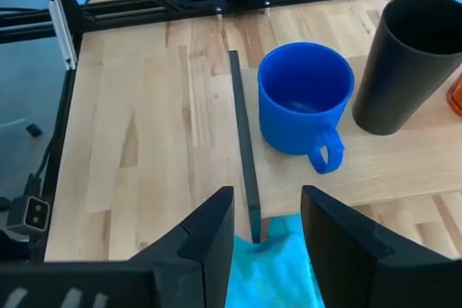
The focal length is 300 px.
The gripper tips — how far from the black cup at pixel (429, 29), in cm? 26.2
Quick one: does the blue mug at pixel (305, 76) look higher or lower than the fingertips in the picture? higher
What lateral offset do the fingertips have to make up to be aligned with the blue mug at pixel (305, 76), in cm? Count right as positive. 5.6
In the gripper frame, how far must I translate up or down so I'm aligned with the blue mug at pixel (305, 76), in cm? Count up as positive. 1.3
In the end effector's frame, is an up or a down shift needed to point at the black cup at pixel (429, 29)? up
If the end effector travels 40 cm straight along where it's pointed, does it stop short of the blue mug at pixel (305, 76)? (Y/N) N
